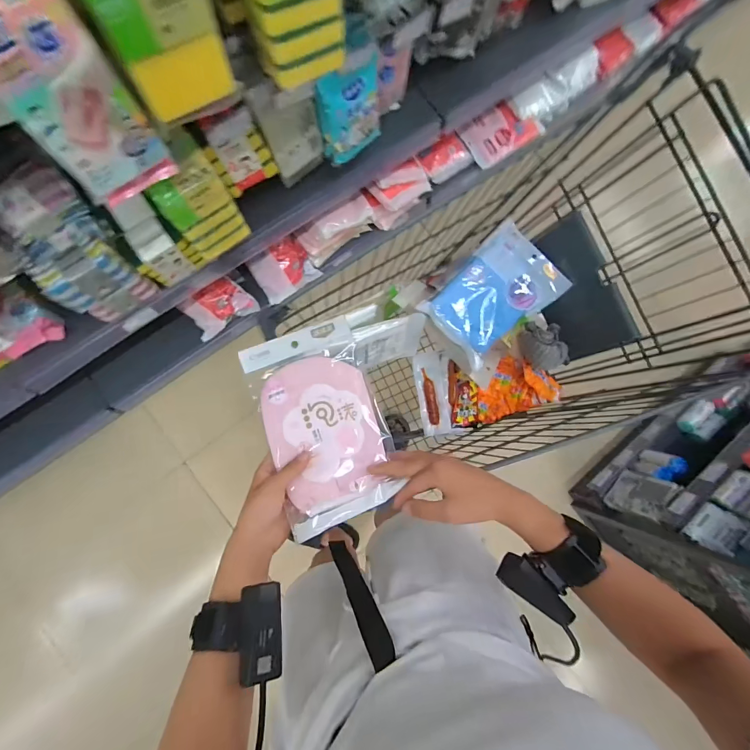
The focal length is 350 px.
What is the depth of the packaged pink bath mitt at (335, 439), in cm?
41.6
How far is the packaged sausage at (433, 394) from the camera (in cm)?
82.6
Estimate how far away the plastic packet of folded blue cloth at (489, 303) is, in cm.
69.9
